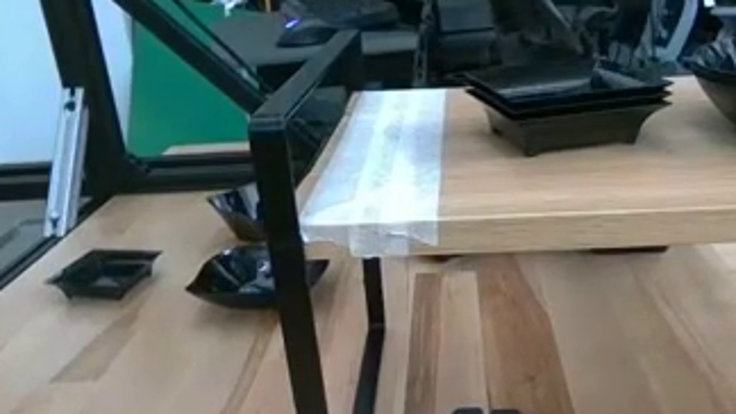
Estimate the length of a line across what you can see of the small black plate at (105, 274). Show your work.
True size ~ 7.2 cm
Edge pixels: (57, 275), (151, 275)
Size in the image = 151 - 57 = 94 px
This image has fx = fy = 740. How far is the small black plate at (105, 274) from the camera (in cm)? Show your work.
Depth = focal length * true size / size in the image = 740 * 7.2 / 94 = 56.7 cm
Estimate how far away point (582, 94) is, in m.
0.264
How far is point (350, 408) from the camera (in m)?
0.397
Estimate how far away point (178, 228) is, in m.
0.662
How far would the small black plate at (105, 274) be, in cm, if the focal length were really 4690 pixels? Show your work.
Depth = focal length * true size / size in the image = 4690 * 7.2 / 94 = 359.2 cm
